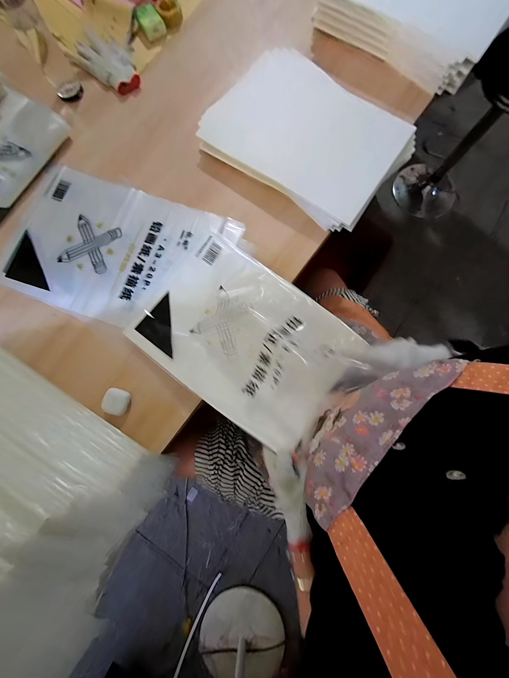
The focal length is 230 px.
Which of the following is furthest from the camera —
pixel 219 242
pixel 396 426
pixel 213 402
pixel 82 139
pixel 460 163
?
pixel 460 163

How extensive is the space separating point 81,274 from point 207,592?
5.279ft

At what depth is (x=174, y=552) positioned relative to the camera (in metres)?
1.259

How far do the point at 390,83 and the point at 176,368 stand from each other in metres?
0.966

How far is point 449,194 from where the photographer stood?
60.94 inches

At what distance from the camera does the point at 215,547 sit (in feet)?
4.103

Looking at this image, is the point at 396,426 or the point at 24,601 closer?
the point at 24,601

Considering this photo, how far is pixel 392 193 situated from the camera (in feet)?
4.998

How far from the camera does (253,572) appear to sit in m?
1.243

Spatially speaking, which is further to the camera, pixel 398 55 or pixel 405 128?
pixel 398 55

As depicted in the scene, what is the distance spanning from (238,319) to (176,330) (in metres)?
0.147

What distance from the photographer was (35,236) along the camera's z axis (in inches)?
21.45

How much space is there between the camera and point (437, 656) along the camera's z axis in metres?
0.126

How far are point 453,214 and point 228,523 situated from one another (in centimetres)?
239.3

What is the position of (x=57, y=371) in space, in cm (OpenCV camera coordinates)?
(-40.6, 6.7, 48.3)

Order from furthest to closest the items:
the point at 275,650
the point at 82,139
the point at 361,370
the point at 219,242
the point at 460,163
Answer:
the point at 460,163 → the point at 275,650 → the point at 82,139 → the point at 219,242 → the point at 361,370

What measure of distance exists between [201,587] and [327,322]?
1.582 m

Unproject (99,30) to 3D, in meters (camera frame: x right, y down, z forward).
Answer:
(-0.416, -0.827, 0.628)

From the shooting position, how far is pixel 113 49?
608 mm

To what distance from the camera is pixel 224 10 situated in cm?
67.9

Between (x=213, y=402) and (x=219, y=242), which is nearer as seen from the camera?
(x=213, y=402)

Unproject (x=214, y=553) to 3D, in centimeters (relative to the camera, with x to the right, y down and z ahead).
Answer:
(-21.2, 113.5, 123.8)

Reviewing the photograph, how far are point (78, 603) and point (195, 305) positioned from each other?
1.421 feet
